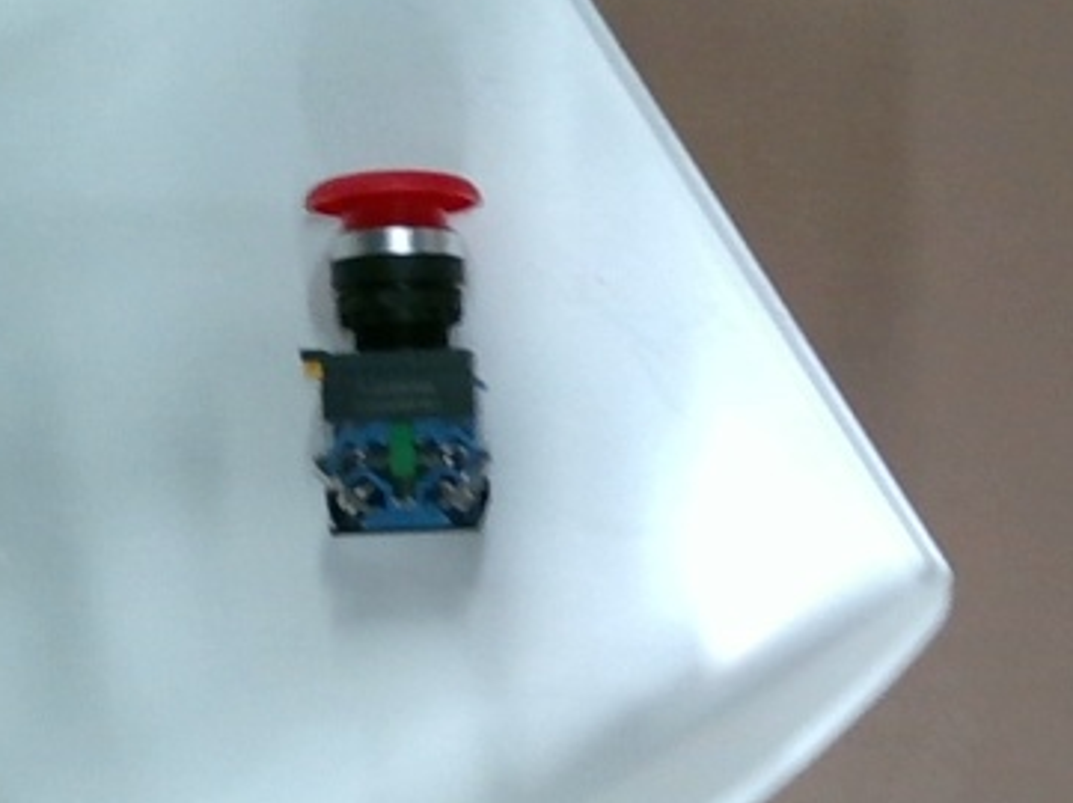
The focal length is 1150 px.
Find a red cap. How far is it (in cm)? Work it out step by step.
Location: (381, 194)
Opposite edges: (307, 202), (479, 196)
Apparent span = √((479 - 307)² + (202 - 196)²) = 172 px
Real span ≈ 3.9 cm
Depth = focal length · real span / apparent span = 1150 · 3.9 / 172 = 26.1 cm
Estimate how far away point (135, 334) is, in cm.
27.8
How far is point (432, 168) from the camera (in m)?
0.281
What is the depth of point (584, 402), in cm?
28.1
